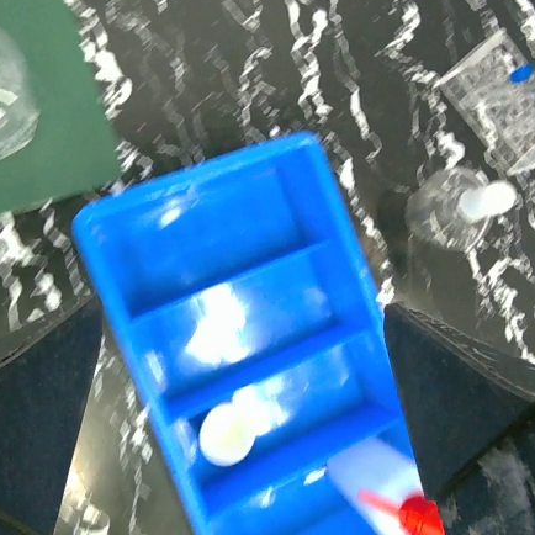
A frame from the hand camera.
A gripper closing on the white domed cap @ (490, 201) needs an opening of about 2.6 cm.
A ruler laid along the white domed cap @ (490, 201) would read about 5.0 cm.
